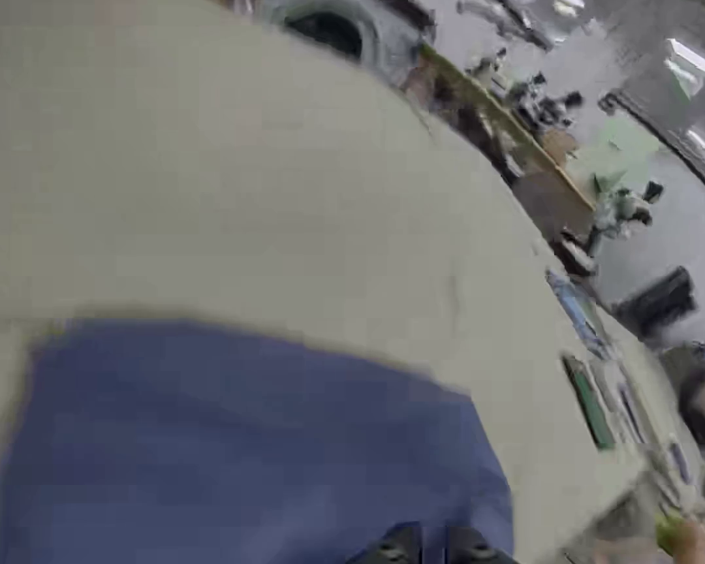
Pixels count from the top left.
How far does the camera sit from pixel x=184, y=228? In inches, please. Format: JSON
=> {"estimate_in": 9.0}
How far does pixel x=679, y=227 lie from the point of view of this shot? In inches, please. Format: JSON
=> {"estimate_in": 164.5}
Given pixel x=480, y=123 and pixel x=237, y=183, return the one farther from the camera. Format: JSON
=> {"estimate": "pixel x=480, y=123"}
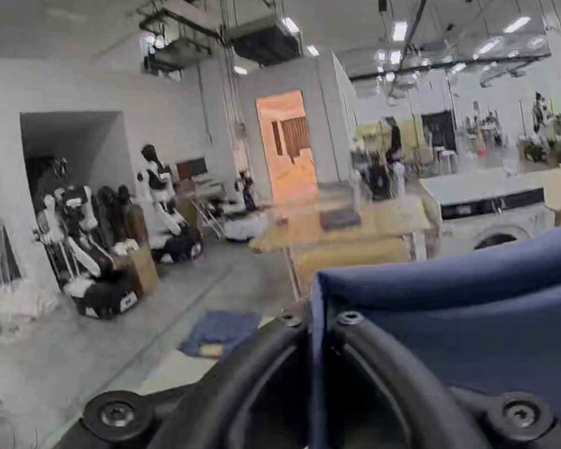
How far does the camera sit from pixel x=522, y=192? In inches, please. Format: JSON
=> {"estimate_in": 38.5}
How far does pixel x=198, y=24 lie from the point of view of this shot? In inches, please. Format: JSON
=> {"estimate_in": 145.1}
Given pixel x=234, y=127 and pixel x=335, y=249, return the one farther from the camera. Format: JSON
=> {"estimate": "pixel x=234, y=127"}
